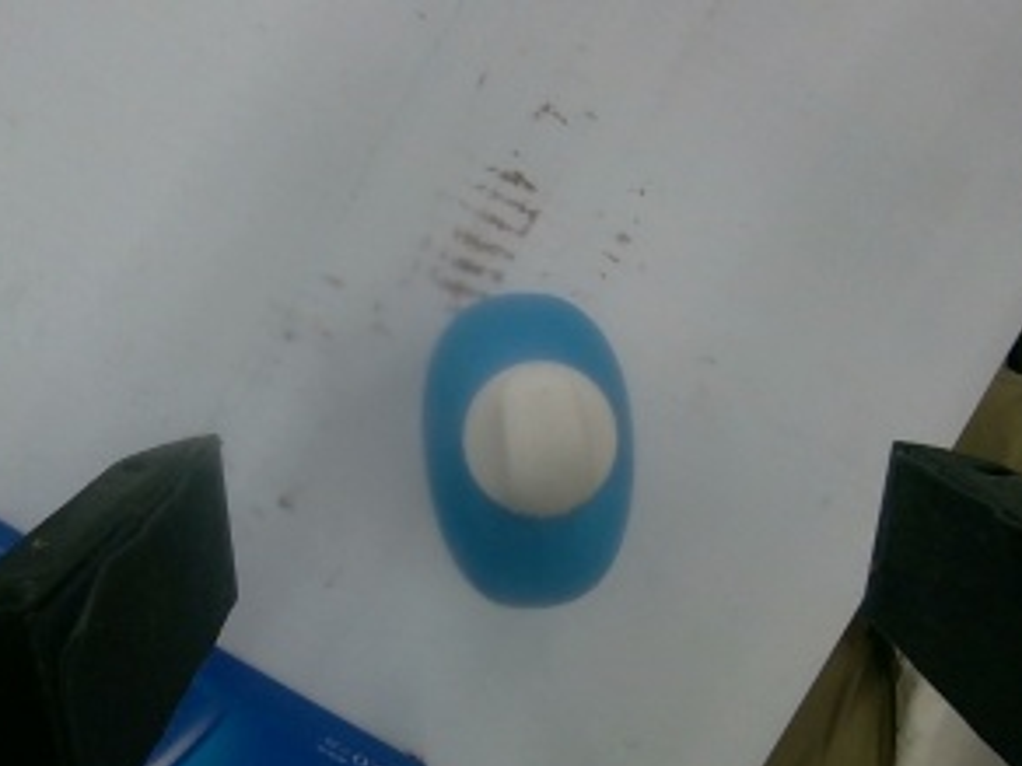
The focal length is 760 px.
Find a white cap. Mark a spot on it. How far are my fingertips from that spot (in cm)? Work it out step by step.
Where the fingertips would meet: at (538, 470), depth ~ 11.4 cm
White cap: at (540, 421), depth ~ 15.3 cm
Forward = object depth - fingertip depth = 15.3 - 11.4 = 3.9 cm
Right of the fingertips ~ 0.4 cm
Down from the fingertips ~ -0.7 cm
Total distance = sqrt(forward**2 + right**2 + down**2) = sqrt(3.9**2 + 0.4**2 + (-0.7)**2) = 4.0 cm
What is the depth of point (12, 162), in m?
0.339
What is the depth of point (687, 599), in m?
0.355
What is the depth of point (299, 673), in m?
0.352
